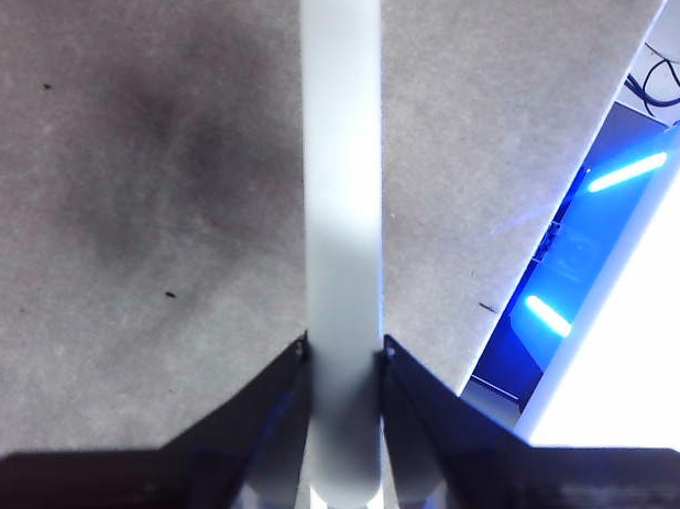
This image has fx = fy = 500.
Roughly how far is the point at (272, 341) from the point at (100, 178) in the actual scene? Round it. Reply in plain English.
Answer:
approx 5 inches
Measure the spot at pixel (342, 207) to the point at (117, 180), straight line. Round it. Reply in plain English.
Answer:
I get 7 inches.
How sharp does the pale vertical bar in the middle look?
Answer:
It looks blurry and out of focus.
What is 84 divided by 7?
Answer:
12
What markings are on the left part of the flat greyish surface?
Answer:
Dark smudges and small specks
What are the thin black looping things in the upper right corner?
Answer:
Cables
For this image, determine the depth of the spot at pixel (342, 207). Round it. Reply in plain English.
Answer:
It's about 4 inches away.
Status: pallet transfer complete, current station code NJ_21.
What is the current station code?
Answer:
NJ_21
